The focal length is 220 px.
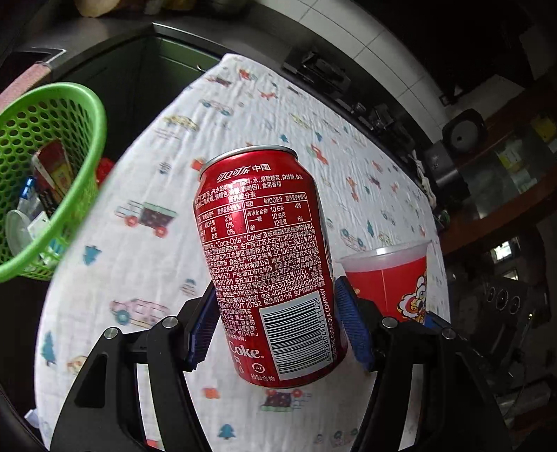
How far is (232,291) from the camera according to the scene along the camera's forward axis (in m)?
0.083

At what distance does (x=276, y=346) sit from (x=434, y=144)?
1.210 meters

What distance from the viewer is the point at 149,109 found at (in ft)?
1.976

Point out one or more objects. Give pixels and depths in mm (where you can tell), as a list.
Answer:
- red aluminium Coca-Cola can [268, 264]: 80 mm
- vehicle-printed white cloth [145, 180]: 183 mm
- green perforated plastic basket [44, 183]

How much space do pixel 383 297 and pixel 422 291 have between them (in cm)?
3.7

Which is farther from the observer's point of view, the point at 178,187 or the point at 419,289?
the point at 178,187

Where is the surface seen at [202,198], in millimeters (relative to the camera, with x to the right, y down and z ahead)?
(-33, -12, 90)

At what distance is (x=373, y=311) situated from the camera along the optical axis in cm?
8.0

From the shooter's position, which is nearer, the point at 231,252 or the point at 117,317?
the point at 231,252

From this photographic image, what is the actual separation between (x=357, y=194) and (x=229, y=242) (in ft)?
1.116

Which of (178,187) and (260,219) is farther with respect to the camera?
(178,187)

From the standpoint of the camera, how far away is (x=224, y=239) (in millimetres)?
83

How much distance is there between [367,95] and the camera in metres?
0.931

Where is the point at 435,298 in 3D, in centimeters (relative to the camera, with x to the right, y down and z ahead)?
(39.1, 18.2, 41.5)

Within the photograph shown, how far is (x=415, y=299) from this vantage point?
0.456 feet

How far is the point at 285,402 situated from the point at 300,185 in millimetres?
205

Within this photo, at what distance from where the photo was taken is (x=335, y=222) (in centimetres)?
30.7

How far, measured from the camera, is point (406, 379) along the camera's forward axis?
0.140ft
